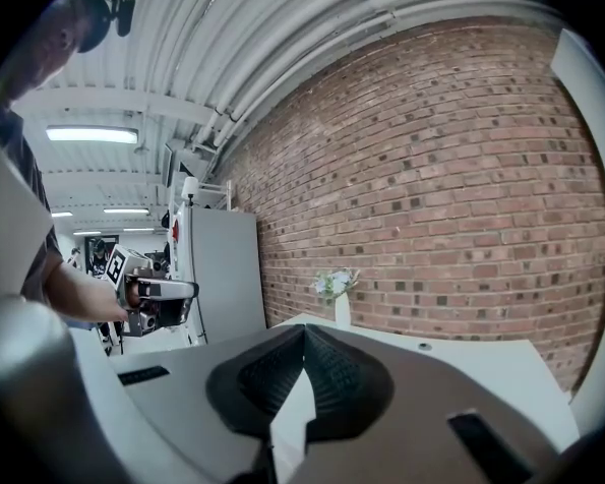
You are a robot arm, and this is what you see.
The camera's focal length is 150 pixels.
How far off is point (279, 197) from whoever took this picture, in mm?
1133 mm

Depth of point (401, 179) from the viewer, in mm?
588 mm

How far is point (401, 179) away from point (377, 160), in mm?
152 mm

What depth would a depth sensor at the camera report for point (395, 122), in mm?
575 mm

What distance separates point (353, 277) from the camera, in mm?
691 mm

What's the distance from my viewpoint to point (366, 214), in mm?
704 mm

